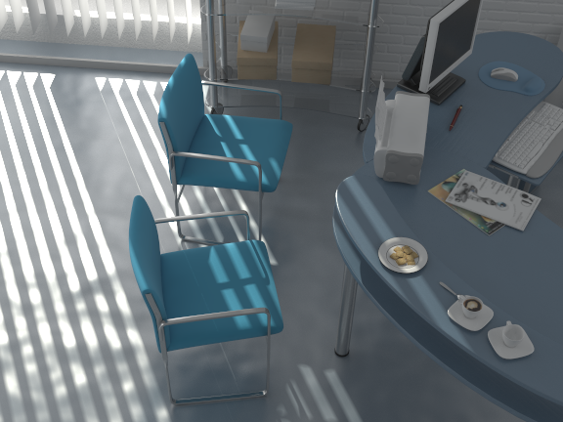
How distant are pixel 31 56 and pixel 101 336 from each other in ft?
6.96

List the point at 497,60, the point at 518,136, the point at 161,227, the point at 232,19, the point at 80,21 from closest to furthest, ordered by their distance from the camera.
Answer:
the point at 518,136 < the point at 497,60 < the point at 161,227 < the point at 232,19 < the point at 80,21

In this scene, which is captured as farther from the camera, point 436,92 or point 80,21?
point 80,21

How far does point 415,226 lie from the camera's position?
313 centimetres

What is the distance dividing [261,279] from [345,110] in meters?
1.55

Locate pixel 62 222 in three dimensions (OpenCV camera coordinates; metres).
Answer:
(-1.06, 0.05, 4.18)

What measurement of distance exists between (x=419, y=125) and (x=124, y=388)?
5.17 feet

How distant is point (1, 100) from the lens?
4.87 m

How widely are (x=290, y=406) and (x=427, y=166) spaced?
110 centimetres

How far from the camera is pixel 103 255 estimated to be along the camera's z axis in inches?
159

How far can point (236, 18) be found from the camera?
483 cm

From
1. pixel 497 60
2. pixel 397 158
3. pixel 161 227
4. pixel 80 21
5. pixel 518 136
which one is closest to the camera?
pixel 397 158

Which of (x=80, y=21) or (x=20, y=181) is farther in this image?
(x=80, y=21)

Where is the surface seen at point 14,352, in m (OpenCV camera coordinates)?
(-1.13, 0.60, 3.62)

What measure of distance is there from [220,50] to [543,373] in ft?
9.25

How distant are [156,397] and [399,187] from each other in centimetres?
128

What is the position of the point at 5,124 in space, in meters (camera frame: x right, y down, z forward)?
(-1.50, -0.47, 4.71)

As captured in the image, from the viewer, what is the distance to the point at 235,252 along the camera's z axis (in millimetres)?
3501

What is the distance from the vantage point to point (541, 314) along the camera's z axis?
2847 millimetres

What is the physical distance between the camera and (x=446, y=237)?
309 cm

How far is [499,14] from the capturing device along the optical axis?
184 inches

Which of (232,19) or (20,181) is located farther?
(232,19)

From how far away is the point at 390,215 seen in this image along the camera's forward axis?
9.73ft
